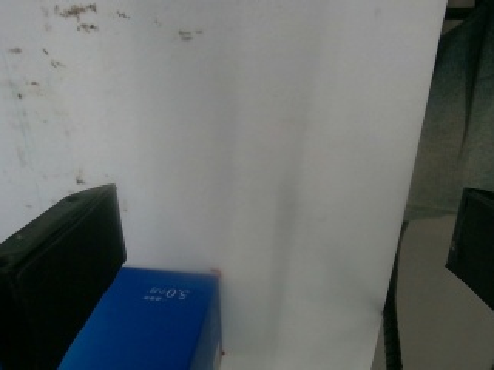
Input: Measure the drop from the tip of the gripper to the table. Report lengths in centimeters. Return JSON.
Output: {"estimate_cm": 13.5}
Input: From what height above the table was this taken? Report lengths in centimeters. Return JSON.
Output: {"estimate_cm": 23.9}
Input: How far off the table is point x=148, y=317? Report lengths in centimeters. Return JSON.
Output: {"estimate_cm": 5.5}
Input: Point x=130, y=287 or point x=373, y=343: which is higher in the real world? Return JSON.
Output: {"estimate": "point x=130, y=287"}
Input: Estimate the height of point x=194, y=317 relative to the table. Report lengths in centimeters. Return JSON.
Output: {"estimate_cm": 5.1}
